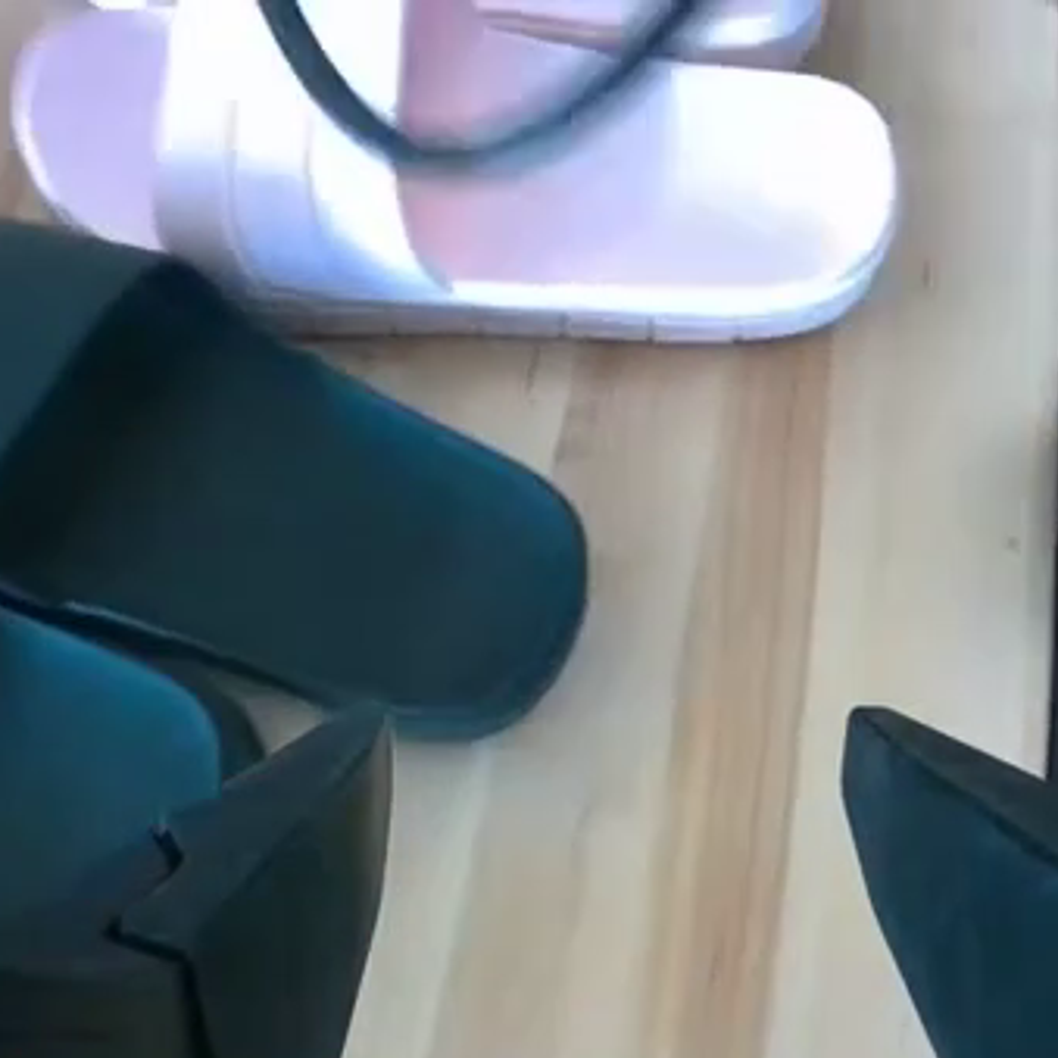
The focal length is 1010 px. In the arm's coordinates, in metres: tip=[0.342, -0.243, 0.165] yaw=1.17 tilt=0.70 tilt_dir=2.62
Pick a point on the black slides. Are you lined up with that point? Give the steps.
Black slides: at (117, 532)
Spot straight below the gripper: (510, 856)
Error right in the image ~ -0.102 m
Error up in the image ~ 0.077 m
Image right, in the arm's axes = (cos(yaw), sin(yaw)) = (cos(1.17), sin(1.17)) = (0.390, 0.921)
Image up, in the arm's axes = (-sin(yaw), cos(yaw)) = (-0.921, 0.390)
Move = error right * image right + error up * image up = -0.102 * (0.390, 0.921) + 0.077 * (-0.921, 0.390) = (-0.111, -0.064) m
Goal = tip + move = (0.342, -0.243) + (-0.111, -0.064) = (0.231, -0.307) m
Distance to move = sqrt((-0.111)**2 + (-0.064)**2) = 0.128 m
Lined up (within 0.02 m)? 0.128 >= 0.02, so no
